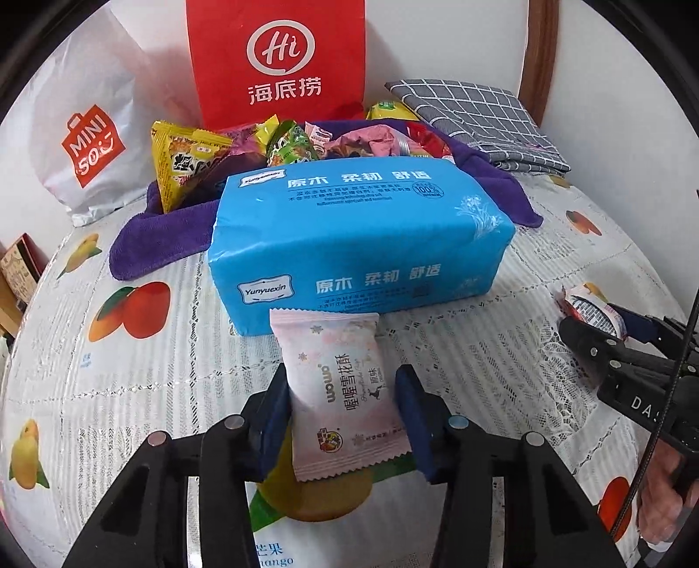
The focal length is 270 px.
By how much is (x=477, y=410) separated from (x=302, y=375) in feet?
0.281

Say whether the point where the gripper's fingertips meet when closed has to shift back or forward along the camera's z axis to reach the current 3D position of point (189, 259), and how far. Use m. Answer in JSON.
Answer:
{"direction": "forward", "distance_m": 0.051}

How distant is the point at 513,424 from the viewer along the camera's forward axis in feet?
0.345

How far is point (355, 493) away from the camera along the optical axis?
90mm

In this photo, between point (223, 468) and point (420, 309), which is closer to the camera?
point (223, 468)

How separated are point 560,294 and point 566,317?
0.124 feet

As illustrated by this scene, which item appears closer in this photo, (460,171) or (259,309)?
(259,309)

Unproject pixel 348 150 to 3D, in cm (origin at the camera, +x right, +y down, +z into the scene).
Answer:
(0.3, -15.3, 23.8)

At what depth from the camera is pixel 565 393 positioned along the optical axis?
0.111 m

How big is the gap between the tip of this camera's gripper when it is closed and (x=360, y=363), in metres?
0.024

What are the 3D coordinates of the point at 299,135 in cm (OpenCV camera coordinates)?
(-3.9, -14.7, 19.9)

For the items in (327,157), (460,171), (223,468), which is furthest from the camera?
(327,157)

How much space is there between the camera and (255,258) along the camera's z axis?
0.104 m

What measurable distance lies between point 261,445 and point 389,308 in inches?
3.91

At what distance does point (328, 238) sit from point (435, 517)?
126mm

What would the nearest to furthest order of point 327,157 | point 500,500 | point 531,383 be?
point 500,500 → point 531,383 → point 327,157

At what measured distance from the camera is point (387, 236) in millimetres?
111

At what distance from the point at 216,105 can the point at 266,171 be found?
24.1 centimetres

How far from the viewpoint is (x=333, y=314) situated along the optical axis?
130 mm

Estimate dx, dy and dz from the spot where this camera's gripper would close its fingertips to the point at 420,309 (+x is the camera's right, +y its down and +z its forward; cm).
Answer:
(4.4, -3.2, 2.2)

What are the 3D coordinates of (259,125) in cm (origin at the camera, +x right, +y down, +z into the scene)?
(-8.4, -17.7, 21.4)

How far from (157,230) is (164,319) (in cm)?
6.9

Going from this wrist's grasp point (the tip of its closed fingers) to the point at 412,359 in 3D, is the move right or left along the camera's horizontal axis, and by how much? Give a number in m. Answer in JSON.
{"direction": "right", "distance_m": 0.034}

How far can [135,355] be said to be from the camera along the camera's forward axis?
12.9cm

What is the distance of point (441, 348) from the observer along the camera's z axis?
0.448 ft

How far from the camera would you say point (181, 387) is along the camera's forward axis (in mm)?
120

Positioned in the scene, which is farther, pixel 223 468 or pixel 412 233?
pixel 412 233
